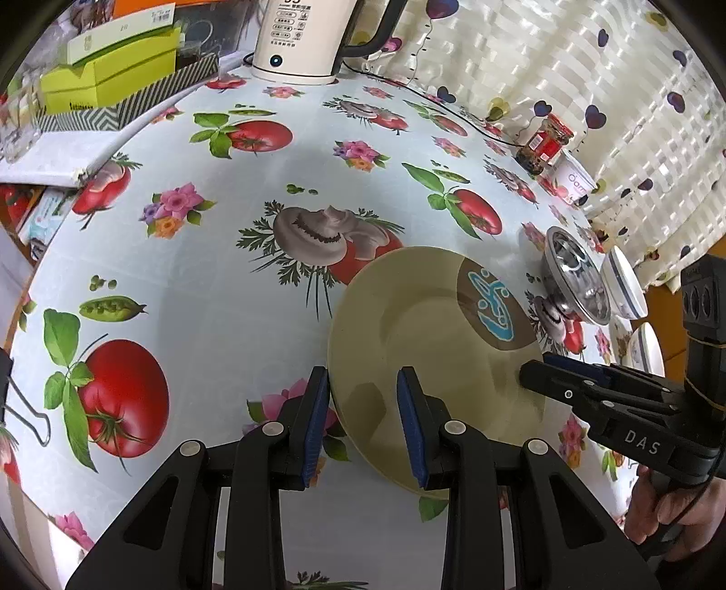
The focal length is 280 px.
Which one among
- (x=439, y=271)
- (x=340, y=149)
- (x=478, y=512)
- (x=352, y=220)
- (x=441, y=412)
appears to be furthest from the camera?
(x=340, y=149)

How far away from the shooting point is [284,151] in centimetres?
22.1

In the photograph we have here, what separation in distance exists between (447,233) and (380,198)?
2.61 inches

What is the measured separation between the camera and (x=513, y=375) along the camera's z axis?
0.520ft

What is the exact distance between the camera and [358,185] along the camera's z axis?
8.95 inches

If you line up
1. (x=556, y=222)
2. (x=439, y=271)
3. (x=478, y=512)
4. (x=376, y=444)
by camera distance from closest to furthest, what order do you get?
1. (x=478, y=512)
2. (x=376, y=444)
3. (x=439, y=271)
4. (x=556, y=222)

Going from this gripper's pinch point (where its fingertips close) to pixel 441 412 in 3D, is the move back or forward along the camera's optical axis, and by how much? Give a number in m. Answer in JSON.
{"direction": "back", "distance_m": 0.043}

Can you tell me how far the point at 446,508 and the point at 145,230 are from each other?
26.8cm

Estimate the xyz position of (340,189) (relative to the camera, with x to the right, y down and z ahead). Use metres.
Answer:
(-0.017, -0.096, 0.218)

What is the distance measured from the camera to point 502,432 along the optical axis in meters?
0.139

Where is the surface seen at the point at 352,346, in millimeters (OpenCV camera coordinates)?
(-4, 19, 127)

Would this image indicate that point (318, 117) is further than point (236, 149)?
Yes

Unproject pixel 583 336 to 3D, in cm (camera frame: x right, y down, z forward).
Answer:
(26.3, 3.7, 25.1)

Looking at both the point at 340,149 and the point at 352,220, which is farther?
the point at 340,149

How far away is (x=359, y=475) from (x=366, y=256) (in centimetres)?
14.1

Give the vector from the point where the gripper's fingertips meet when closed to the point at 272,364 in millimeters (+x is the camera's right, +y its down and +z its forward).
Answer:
(-47, -3, 11)

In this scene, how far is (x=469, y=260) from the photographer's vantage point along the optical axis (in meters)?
0.177

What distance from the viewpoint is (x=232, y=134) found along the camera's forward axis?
0.213 metres

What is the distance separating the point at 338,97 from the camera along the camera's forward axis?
315 mm

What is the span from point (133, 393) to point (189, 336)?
0.048 m

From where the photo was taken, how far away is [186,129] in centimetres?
20.0

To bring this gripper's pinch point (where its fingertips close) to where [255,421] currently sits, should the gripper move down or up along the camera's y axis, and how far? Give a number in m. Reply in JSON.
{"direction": "down", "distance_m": 0.024}

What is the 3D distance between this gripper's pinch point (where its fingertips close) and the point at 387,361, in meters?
0.017

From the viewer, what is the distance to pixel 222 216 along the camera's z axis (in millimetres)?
171

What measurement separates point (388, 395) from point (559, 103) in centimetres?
69.0

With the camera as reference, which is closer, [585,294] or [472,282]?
[472,282]

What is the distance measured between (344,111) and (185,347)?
32.5cm
